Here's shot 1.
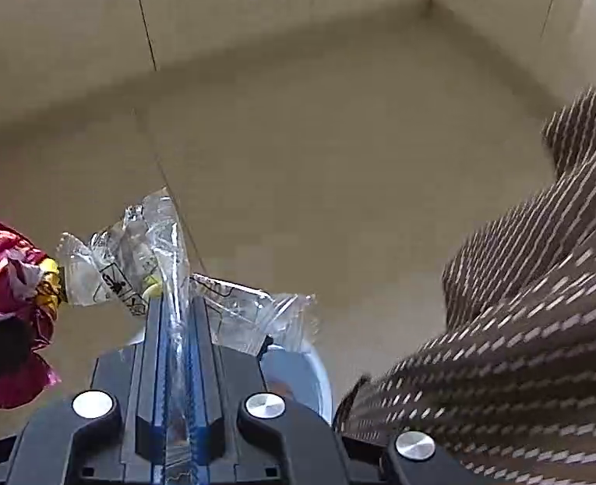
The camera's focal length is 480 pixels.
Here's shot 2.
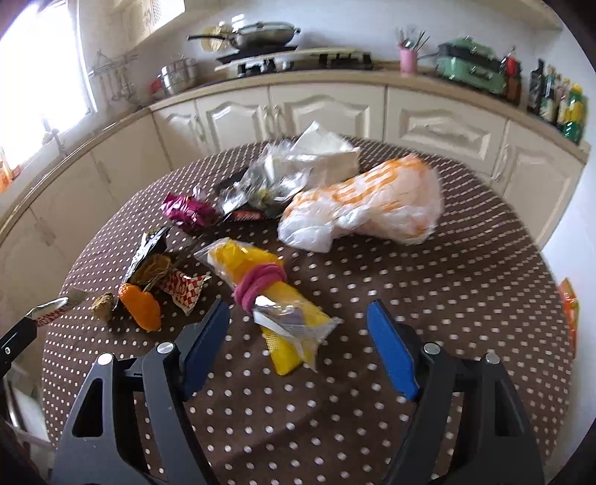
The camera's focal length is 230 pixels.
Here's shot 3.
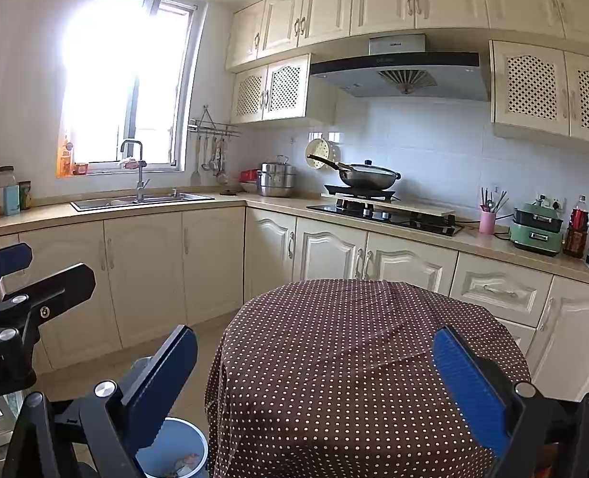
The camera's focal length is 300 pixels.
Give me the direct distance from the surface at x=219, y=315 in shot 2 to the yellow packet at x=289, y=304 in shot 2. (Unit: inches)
about 1.6in

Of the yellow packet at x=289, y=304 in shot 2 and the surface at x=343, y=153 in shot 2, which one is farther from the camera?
the surface at x=343, y=153 in shot 2

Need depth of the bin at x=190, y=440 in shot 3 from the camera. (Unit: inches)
about 28.2in

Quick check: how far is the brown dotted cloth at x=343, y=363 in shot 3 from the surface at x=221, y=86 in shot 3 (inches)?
about 87.7in

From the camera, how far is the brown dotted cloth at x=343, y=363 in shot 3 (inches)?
about 16.5in

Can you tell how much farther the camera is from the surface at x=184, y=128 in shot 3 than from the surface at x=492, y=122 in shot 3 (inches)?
about 35.1in

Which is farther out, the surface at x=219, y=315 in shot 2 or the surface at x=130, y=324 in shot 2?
the surface at x=130, y=324 in shot 2

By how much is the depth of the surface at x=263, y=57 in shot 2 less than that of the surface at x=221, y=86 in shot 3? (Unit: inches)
51.7in

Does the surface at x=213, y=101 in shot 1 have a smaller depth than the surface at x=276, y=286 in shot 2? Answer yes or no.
no

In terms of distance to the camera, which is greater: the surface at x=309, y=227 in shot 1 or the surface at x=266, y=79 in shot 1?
the surface at x=266, y=79 in shot 1

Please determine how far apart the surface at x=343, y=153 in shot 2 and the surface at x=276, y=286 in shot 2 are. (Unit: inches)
about 5.7in

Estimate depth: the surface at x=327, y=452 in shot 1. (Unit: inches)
about 2.8in

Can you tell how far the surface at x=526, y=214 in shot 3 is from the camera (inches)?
about 36.1in

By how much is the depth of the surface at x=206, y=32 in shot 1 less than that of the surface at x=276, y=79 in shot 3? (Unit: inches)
31.9in

